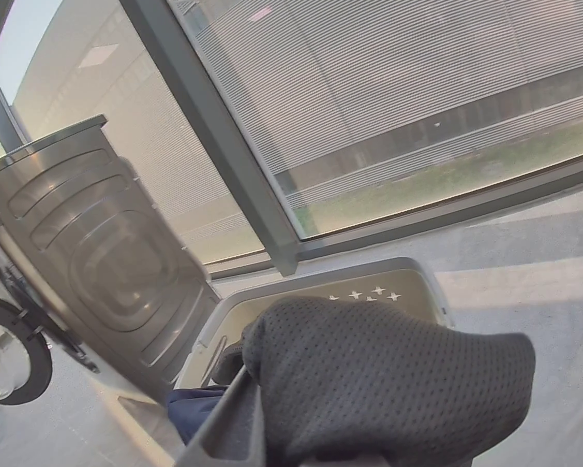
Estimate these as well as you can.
which nearer the surface at x=141, y=252 vs the surface at x=403, y=193 = the surface at x=141, y=252
the surface at x=394, y=10 depth estimate = 0.600 meters
Euclidean the surface at x=403, y=193–the surface at x=394, y=10 = 0.614 meters
